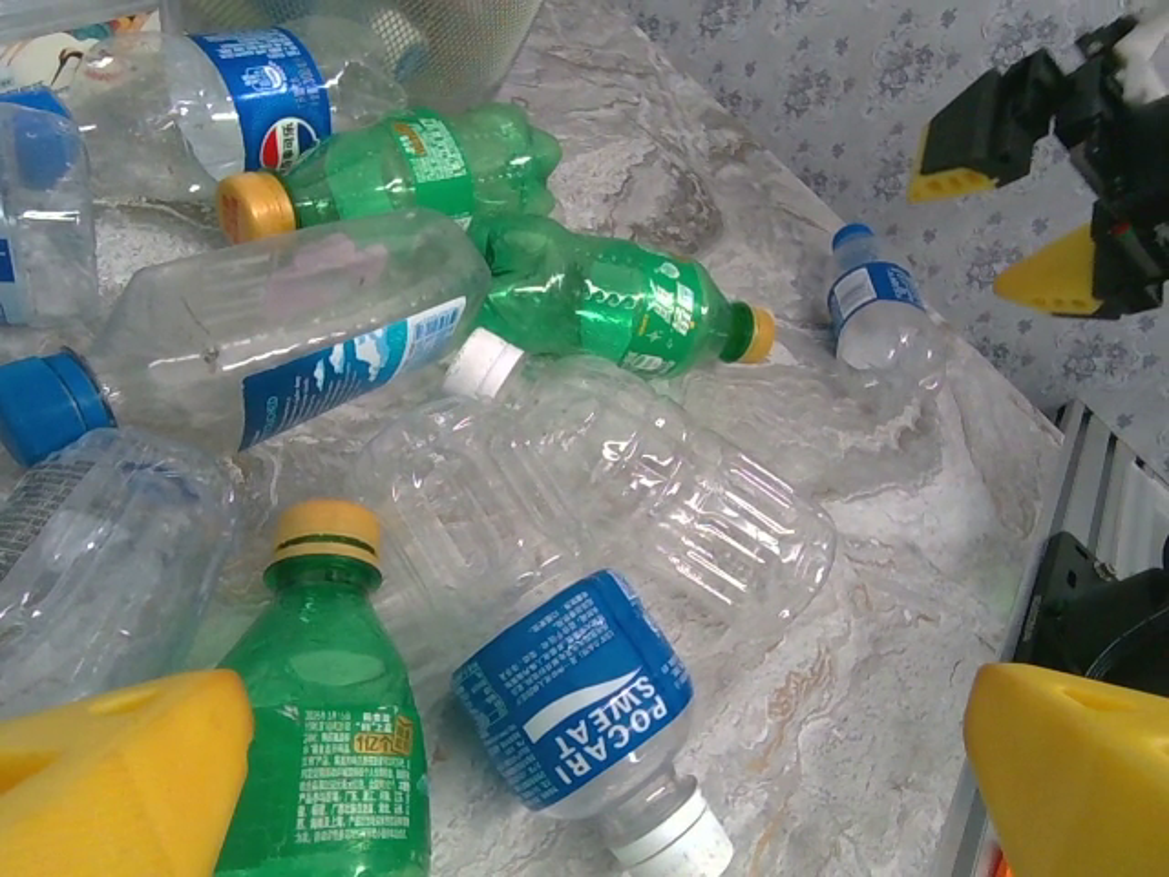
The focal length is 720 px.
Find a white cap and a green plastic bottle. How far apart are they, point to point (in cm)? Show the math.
White cap: at (484, 360), depth ~ 26.7 cm
Green plastic bottle: at (634, 306), depth ~ 31.6 cm
Gap across the image ~ 6.5 cm
Depth gap = 31.6 - 26.7 = 4.9 cm
Distance = sqrt(gap across the image**2 + depth gap**2) = sqrt(6.5**2 + 4.9**2) = 8.1 cm
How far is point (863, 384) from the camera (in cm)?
47.2
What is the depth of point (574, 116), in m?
0.494
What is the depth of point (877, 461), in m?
0.430
